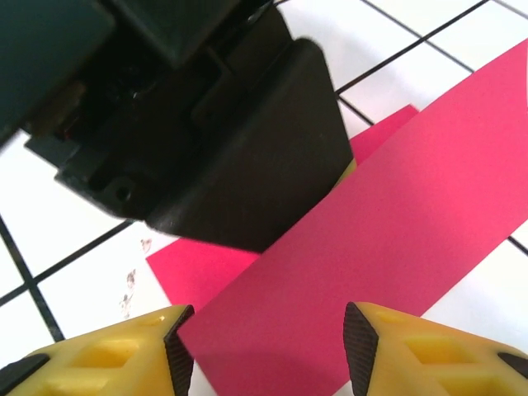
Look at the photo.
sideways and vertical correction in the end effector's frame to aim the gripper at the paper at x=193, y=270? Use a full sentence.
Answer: Aligning the claw with the paper at x=193, y=270 in the tool frame takes 1.4 in left and 1.0 in down.
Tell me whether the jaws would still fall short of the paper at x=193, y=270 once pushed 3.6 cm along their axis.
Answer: yep
